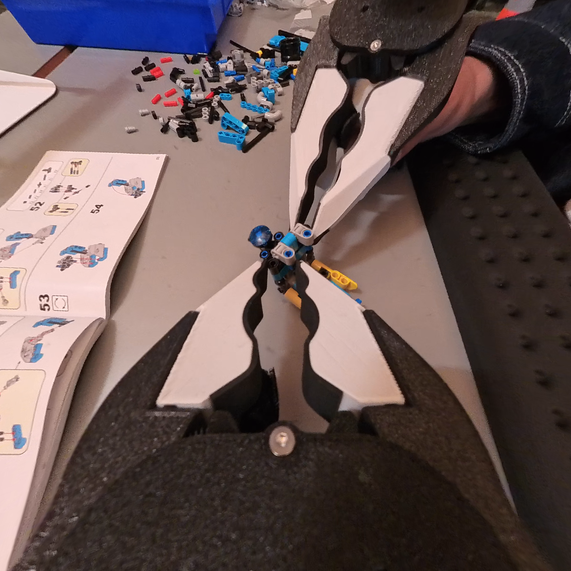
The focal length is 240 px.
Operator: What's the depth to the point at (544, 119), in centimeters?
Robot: Seen from the camera, the point at (544, 119) lies at a depth of 20.4 cm.
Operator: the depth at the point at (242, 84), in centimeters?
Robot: The distance between the lens and the point at (242, 84) is 32.4 cm.
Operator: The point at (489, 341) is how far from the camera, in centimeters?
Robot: The point at (489, 341) sits 16.0 cm from the camera.
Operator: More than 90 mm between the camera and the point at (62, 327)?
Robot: yes
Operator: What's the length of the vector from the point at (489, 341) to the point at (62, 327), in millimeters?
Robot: From the point at (489, 341) to the point at (62, 327) it is 282 mm.
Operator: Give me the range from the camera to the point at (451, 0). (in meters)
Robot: Along the camera's viewing axis, the point at (451, 0) is 0.121 m out.
